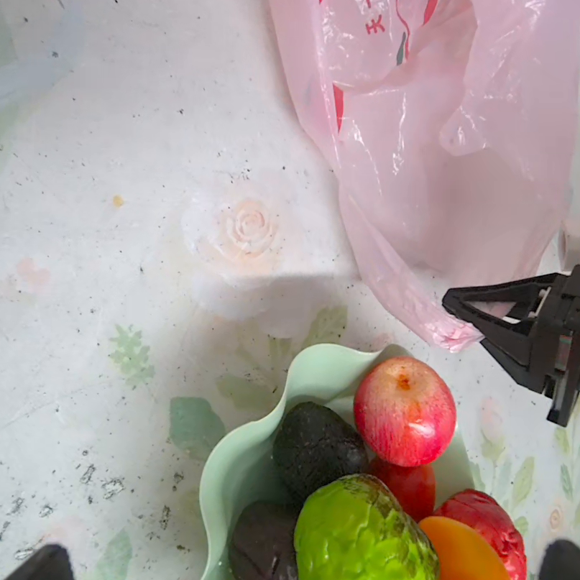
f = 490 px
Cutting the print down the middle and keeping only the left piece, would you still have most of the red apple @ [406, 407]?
no
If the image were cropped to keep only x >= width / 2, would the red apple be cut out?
no
